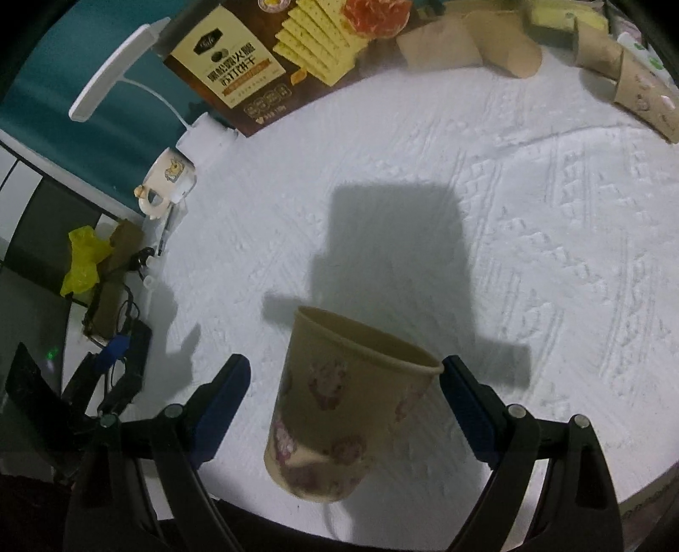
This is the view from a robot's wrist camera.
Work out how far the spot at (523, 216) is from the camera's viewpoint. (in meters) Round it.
0.13 m.
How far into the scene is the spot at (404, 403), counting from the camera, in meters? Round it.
0.09 m.
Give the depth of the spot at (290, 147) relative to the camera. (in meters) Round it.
0.29 m.
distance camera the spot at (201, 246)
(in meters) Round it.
0.31 m.
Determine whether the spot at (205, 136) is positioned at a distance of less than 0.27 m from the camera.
Nope.
